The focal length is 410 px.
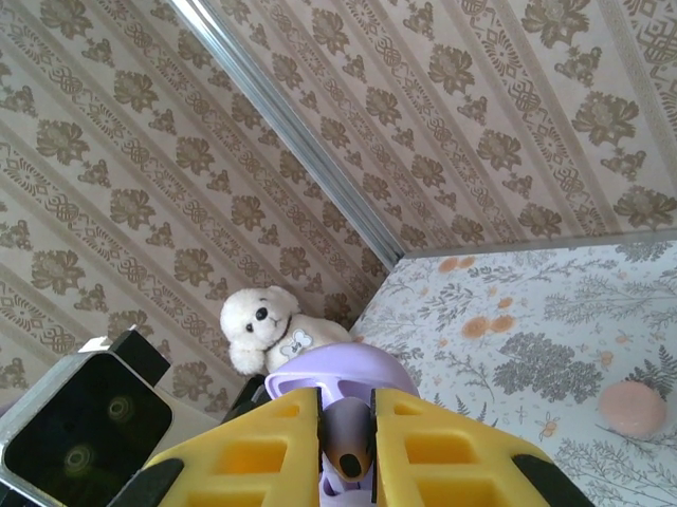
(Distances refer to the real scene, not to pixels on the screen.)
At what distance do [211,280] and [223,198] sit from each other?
0.15 m

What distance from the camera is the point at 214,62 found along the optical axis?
0.75 m

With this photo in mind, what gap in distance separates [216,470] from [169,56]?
0.80 meters

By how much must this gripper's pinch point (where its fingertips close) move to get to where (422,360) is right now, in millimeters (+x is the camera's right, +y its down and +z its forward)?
(118, 123, 514)

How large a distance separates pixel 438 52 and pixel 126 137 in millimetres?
499

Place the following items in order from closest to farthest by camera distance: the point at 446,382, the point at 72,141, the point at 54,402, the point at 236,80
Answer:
1. the point at 54,402
2. the point at 446,382
3. the point at 72,141
4. the point at 236,80

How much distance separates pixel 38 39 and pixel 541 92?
0.71m

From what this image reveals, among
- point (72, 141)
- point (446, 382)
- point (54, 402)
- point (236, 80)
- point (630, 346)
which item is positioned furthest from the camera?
point (236, 80)

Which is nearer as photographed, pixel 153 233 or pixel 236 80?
pixel 153 233

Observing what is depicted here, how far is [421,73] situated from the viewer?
574 mm

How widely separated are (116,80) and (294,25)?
0.985 feet

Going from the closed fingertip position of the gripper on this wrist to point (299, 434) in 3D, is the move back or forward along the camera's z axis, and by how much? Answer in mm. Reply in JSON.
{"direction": "back", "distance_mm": 23}

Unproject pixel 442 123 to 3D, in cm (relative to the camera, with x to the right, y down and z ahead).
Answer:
(15.1, -19.5, 61.5)

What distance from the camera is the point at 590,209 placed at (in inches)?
22.47

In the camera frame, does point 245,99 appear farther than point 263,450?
Yes

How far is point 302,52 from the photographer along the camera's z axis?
26.73 inches

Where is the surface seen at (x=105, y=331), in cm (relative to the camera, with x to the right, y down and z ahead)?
(-36.5, 12.1, 63.3)

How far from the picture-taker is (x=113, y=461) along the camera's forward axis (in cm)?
14.5

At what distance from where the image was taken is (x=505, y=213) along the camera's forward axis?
0.68m

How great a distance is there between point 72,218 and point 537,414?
0.68 m

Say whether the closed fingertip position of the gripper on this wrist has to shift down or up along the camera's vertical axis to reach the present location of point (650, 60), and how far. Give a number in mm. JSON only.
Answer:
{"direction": "up", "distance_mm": 228}

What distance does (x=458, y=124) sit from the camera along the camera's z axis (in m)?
0.60

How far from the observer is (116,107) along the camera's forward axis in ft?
2.16

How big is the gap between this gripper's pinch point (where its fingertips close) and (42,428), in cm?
10.9

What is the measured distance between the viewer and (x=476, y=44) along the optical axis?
19.64 inches

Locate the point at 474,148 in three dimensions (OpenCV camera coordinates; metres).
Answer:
(0.198, -0.157, 0.615)

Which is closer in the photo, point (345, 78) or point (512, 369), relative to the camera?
point (512, 369)
